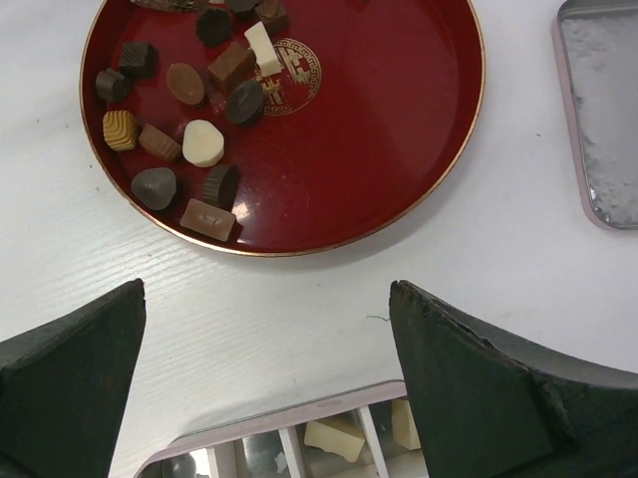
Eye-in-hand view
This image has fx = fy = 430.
Operator: Would shifting the gripper to the right, as the camera sees it, shrink its sideways misalignment with the tan ridged square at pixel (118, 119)?
A) yes B) no
Robot: B)
Operator: Would cropping away the right half of this picture keep the tan ridged square in view?
A) yes B) no
Robot: A)
